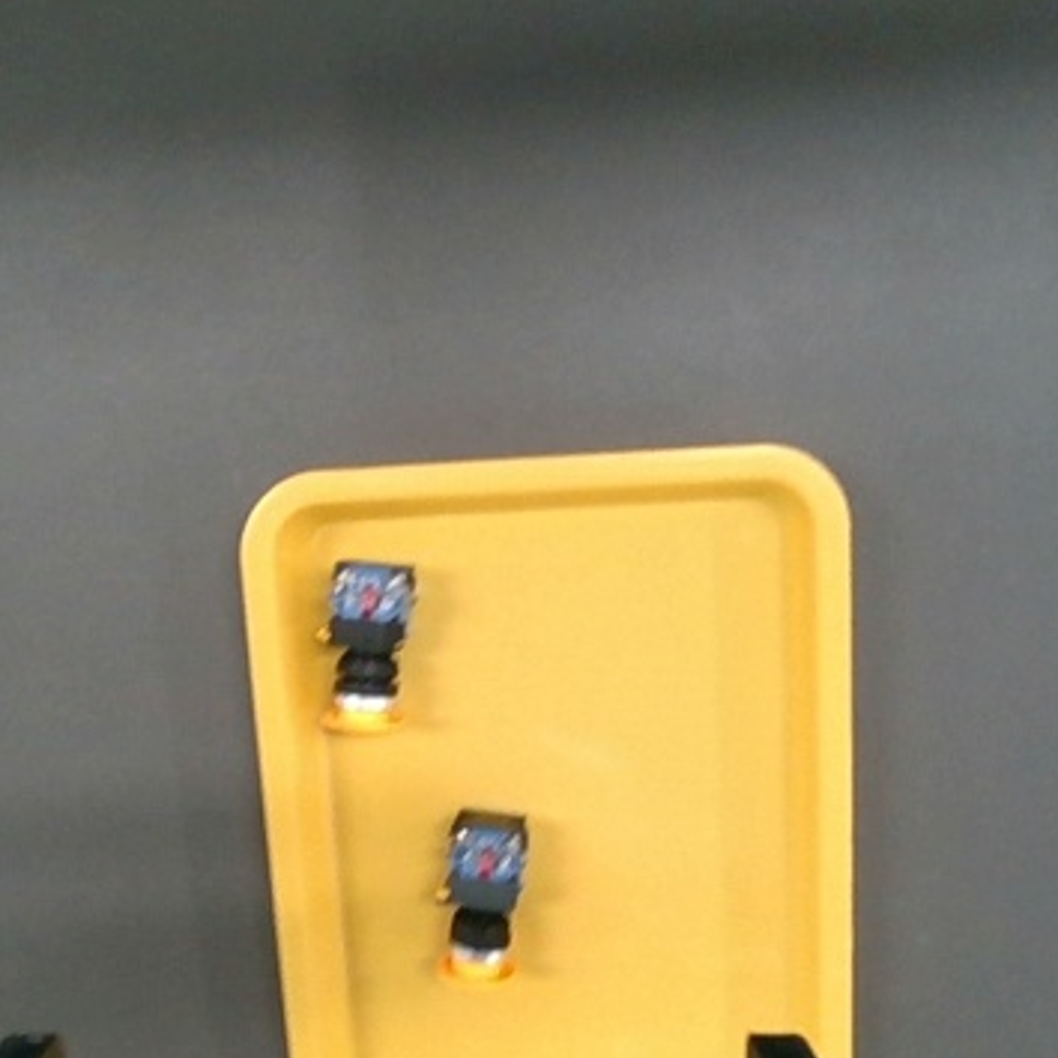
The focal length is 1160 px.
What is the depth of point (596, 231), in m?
0.508
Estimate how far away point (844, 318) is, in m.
0.505
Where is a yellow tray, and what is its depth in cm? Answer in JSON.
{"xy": [626, 650], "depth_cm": 53.8}
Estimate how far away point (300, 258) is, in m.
0.521
